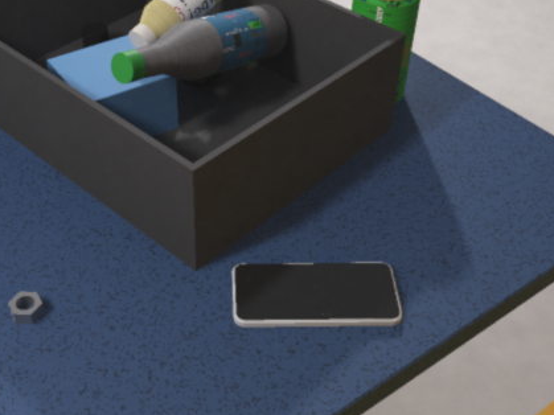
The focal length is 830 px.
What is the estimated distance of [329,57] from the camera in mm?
925

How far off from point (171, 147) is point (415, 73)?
324mm

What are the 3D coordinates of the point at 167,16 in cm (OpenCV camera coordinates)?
(-11.6, -20.2, 87.1)

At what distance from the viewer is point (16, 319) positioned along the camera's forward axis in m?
0.69

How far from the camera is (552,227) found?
2.694ft

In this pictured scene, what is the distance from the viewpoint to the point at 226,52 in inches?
33.58

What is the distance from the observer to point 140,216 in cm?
77.5

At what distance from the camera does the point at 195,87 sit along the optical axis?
0.97 meters

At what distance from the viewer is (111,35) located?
1049mm

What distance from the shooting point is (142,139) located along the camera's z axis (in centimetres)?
70.5

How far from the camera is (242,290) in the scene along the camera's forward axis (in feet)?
2.40

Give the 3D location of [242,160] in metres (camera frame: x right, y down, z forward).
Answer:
(-0.030, -0.041, 0.725)

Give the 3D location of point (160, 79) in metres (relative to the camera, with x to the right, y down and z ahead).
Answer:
(-0.121, -0.133, 0.855)
